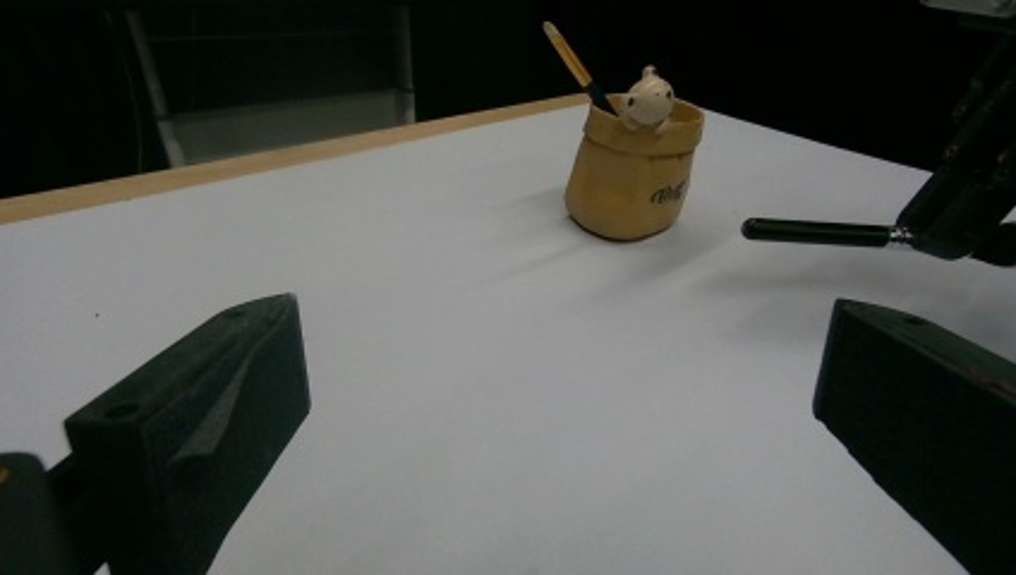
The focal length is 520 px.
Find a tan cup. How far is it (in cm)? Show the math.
Pixel: (626, 190)
Endpoints: (578, 152), (689, 181)
Span in pixels = √((689 − 578)² + (181 − 152)²) = 115 px
Real span ≈ 7.5 cm
Distance from the camera = focal length × real span ÷ span in pixels = 520 × 7.5 ÷ 115 = 33.9 cm
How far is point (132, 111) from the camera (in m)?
1.367
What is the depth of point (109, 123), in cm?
135.8
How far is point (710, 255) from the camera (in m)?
0.338
